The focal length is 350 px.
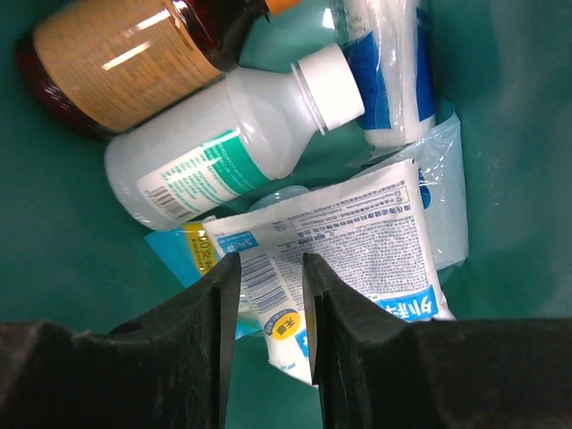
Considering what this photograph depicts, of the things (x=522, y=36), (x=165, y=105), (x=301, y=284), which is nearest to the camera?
(x=522, y=36)

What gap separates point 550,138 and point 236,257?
4.19 inches

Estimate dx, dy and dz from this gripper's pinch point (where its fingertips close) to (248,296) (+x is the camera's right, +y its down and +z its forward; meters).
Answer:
(-0.011, 0.018, 0.012)

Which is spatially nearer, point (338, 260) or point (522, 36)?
point (522, 36)

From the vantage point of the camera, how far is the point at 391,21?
0.393 feet

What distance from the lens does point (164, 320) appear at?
0.08m

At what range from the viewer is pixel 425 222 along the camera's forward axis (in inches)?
5.67

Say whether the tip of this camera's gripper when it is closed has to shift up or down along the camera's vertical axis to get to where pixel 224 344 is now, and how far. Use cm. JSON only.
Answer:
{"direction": "down", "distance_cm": 2.1}

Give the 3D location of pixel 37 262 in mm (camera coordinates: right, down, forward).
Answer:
(-77, 14, 106)

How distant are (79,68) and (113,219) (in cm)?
6.0

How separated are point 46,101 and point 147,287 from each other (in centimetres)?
8.3

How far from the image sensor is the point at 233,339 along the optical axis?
12.8 cm

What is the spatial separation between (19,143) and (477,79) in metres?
0.15

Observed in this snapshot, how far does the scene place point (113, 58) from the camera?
4.46 inches

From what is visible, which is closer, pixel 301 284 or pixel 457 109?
pixel 457 109

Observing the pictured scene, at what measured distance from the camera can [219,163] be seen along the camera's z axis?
5.08 inches

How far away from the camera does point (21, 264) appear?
0.10 metres

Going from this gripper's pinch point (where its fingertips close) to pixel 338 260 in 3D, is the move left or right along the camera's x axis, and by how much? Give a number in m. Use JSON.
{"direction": "right", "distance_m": 0.029}

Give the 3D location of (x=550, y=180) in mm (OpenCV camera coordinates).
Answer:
(74, -10, 98)

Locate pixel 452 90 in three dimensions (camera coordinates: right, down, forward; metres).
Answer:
(0.063, -0.048, 0.133)

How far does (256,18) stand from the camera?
122 mm

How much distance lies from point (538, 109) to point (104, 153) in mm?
156

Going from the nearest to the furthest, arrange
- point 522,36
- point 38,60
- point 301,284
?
point 522,36 → point 38,60 → point 301,284

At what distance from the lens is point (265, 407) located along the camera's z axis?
18.8 cm

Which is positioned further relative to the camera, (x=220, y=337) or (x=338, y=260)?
(x=338, y=260)

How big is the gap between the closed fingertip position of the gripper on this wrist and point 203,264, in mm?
44

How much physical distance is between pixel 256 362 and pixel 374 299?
9.3 centimetres
